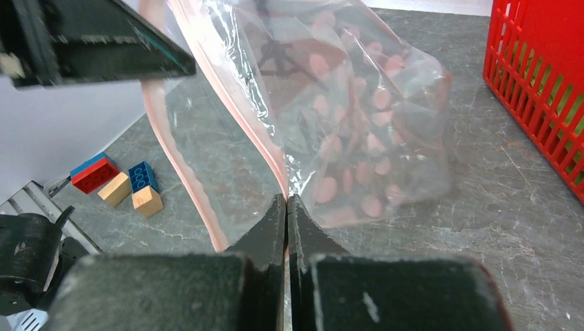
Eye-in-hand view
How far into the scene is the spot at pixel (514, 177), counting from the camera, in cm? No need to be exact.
35 cm
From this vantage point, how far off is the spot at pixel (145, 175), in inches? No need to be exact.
19 in
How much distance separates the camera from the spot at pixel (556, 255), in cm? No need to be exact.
30 cm
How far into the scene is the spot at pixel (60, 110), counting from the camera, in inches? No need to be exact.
22 in
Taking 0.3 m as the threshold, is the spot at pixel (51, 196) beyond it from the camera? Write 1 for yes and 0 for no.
1
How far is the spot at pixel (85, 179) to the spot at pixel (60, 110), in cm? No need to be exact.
18 cm
